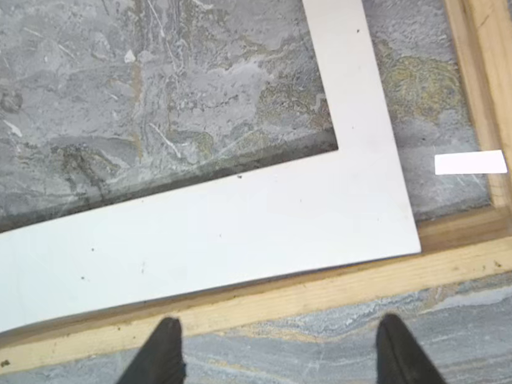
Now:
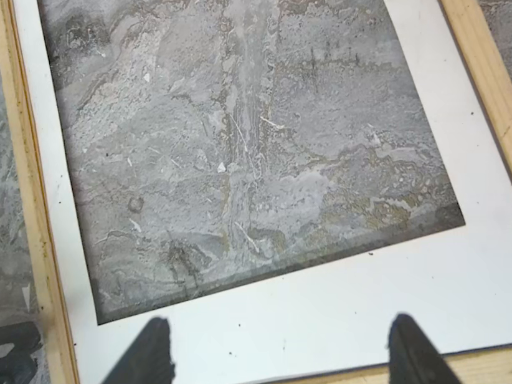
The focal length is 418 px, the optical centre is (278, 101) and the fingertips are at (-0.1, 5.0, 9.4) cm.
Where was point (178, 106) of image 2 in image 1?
out of view
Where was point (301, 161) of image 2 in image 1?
[235, 51]
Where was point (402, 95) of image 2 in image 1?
out of view
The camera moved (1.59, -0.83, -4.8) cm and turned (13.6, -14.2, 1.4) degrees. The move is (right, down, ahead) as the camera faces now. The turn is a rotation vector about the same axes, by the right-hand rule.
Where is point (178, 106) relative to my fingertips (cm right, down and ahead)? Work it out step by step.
Same point in image 1: out of view, so can't triangulate
Estimated depth ≈ 29.0 cm
Right of the camera = (x - centre x) × depth / focal length = (178 - 278) × 29.0 / 418 = -6.9 cm
Down from the camera = (y - centre y) × depth / focal length = (106 - 101) × 29.0 / 418 = 0.3 cm
From the fingertips = (right, down, depth) - fingertips = (-6.9, 0.3, 29.0) - (-0.1, 5.0, 9.4) = (-6.8, -4.7, 19.6) cm
Would closing now pinch that exact spot? no
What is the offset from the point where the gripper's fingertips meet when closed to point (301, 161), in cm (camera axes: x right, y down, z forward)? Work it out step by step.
Same point in image 1: (235, 51)
Lens distortion: small
Corrected for the turn = (235, 51) rotated by (-13.6, 14.2, -1.4) degrees = (340, 151)
Shift in x = 340 - 301 = 39 px
Pixels from centre = 340 - 278 = 62 px
Depth = (focal length × move right - pixels from centre × move ahead) / shift = (418 × 1.59 - 62 × (-4.8)) / 39 = (664.62 - (-297.6)) / 39 = 962.22 / 39 = 24.7 cm
Right of the camera ≈ 1.3 cm
Down from the camera ≈ 3.4 cm
From the fingertips = (right, down, depth) - fingertips = (1.3, 3.4, 24.7) - (-0.1, 5.0, 9.4) = (1.4, -1.6, 15.3) cm
Would closing now pinch that exact spot? no
